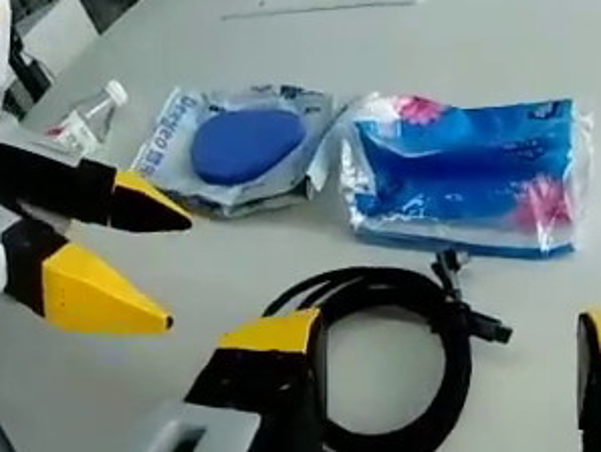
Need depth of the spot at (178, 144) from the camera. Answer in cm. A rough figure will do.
39 centimetres
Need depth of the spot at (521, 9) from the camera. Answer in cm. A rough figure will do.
31 centimetres
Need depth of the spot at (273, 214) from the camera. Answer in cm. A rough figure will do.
30 centimetres
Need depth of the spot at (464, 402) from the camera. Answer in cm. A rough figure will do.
17 centimetres
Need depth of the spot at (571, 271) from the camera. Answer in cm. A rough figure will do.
18 centimetres
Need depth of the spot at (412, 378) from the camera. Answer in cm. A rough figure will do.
20 centimetres
